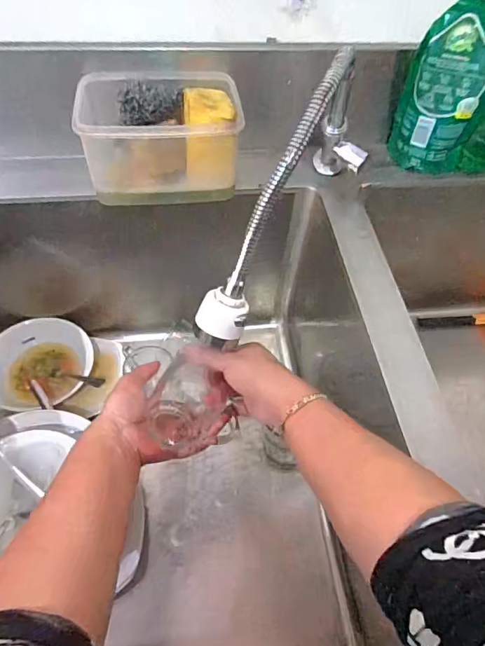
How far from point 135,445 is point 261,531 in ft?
0.900

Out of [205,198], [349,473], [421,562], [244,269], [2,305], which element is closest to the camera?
[421,562]

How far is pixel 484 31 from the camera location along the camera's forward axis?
47.0 centimetres

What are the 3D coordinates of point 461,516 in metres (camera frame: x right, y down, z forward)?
(0.134, 0.118, 0.273)

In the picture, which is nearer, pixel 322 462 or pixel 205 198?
pixel 322 462

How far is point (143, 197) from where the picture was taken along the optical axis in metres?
0.509

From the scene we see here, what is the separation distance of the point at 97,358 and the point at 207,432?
34.1 centimetres

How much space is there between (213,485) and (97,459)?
0.965ft

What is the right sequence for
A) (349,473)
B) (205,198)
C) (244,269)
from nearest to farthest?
(349,473) → (244,269) → (205,198)

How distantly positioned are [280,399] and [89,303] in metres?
0.453

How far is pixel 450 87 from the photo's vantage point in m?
0.511

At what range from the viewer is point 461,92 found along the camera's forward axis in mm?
513

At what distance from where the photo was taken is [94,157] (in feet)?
1.580

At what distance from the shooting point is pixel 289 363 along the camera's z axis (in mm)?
744

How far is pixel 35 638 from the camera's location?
0.250 metres

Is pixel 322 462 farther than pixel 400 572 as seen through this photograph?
Yes

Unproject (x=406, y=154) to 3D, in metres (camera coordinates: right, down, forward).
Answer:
(0.211, -0.217, 0.575)

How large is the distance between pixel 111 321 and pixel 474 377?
632 mm

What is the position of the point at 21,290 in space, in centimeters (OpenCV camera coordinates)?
(-33.4, -4.9, 67.4)

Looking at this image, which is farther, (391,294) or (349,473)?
(391,294)

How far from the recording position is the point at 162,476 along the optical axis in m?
0.634

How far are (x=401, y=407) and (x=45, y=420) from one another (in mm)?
450

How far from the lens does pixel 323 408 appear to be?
0.387 m
